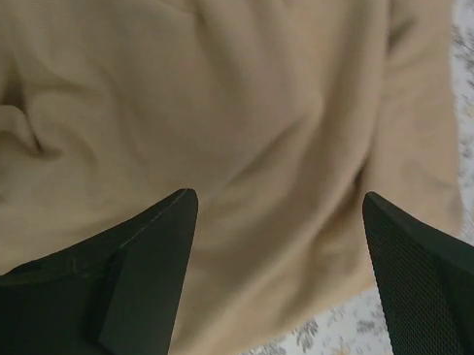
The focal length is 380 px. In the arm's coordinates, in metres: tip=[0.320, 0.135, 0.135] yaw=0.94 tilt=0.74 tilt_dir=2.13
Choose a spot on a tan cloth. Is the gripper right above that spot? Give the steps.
Tan cloth: pixel (253, 63)
Where the gripper would land: (254, 180)
Gap right in the image ≈ 0.000 m
Gap up in the image ≈ 0.054 m
Image right, in the arm's axes = (cos(yaw), sin(yaw)) = (cos(0.94), sin(0.94)) = (0.590, 0.808)
Image up, in the arm's axes = (-sin(yaw), cos(yaw)) = (-0.808, 0.590)
Move = gap right * image right + gap up * image up = 0.000 * (0.590, 0.808) + 0.054 * (-0.808, 0.590) = (-0.044, 0.032) m
Goal = tip + move = (0.320, 0.135) + (-0.044, 0.032) = (0.276, 0.167) m
Distance to move = sqrt((-0.044)^2 + 0.032^2) = 0.054 m
Lined up (within 0.02 m)? 0.054 >= 0.02, so no
